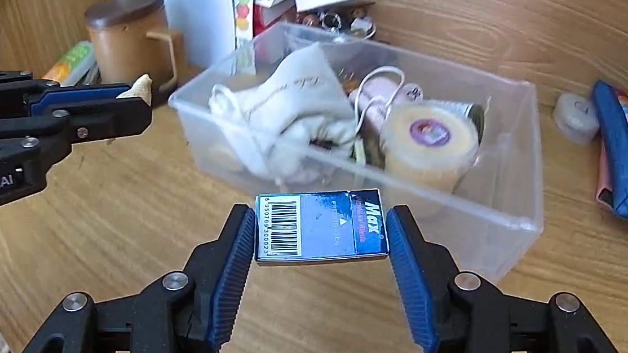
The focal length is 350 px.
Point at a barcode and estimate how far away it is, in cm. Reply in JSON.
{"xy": [281, 232], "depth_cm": 12.0}
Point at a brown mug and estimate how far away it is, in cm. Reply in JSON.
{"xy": [133, 43], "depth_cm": 29.8}
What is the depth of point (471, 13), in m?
0.370
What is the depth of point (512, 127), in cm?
29.1
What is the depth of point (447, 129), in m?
0.231
